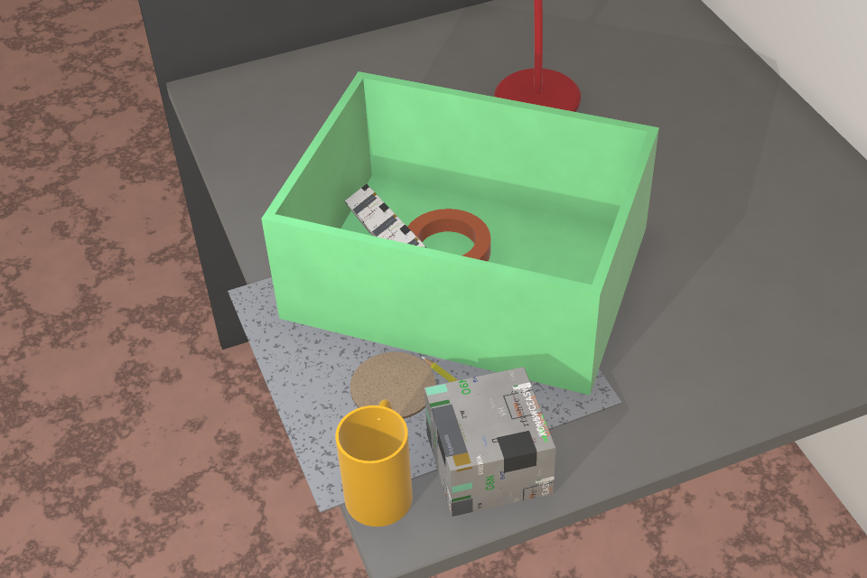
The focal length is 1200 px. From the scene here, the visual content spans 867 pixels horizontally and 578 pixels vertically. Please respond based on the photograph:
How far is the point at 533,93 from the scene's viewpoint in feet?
5.88

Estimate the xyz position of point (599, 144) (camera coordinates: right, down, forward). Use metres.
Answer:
(0.209, -0.183, 1.517)

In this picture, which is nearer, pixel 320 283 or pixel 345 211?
pixel 320 283

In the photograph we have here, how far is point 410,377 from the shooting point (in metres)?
1.43

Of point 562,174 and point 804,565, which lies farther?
point 804,565

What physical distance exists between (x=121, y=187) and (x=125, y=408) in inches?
25.08

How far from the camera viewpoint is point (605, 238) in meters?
1.59

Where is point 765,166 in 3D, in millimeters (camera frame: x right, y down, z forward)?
(466, -172, 1688)

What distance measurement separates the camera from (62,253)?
251.8cm

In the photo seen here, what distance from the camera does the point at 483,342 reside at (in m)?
1.41

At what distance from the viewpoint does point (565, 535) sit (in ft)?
6.58

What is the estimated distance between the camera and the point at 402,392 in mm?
1416

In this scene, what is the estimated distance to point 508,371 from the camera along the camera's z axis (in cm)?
132.7

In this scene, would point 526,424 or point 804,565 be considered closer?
point 526,424

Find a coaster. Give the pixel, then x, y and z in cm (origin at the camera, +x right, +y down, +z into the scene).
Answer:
[393, 382], at (-4.8, 11.1, 142.7)

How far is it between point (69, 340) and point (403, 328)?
1.13 metres

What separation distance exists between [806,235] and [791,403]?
292 millimetres

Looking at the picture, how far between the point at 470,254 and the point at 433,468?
31.8 cm
